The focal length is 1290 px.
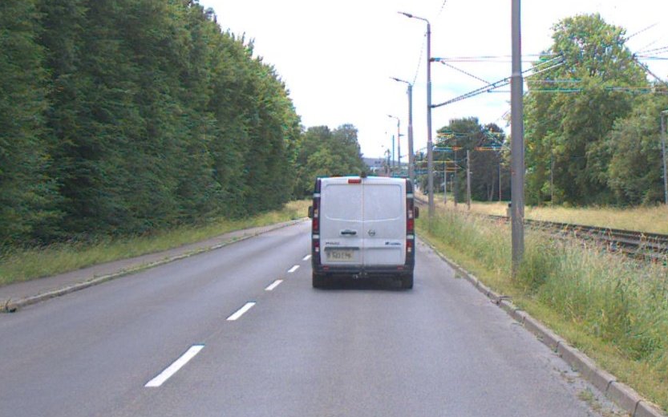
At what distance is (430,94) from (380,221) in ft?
109

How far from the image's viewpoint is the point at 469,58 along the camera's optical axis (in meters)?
55.6

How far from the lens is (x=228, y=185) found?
79122 millimetres

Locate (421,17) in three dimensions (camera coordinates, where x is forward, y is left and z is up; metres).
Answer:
(55.05, -3.72, 7.77)

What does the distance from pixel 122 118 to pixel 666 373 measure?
111ft

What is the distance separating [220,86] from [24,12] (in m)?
43.9

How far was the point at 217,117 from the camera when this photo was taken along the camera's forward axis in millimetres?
73931

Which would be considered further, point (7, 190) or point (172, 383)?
point (7, 190)

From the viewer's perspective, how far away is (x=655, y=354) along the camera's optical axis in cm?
1215

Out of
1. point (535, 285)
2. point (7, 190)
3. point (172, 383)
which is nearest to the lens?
point (172, 383)

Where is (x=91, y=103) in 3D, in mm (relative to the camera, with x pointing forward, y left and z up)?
(41592, 7687, 3159)

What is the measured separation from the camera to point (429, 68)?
181ft

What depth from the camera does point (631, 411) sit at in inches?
374

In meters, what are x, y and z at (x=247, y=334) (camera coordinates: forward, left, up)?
(14.37, 0.95, -1.33)

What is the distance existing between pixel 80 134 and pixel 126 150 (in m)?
7.89

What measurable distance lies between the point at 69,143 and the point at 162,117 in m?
12.8

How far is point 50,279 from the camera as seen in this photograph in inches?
1048

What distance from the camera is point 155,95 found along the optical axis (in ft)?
169

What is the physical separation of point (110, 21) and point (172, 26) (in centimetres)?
1409

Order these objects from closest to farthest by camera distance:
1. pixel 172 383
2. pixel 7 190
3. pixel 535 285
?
1. pixel 172 383
2. pixel 535 285
3. pixel 7 190

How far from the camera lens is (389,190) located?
2225 centimetres

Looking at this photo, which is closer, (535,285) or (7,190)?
(535,285)
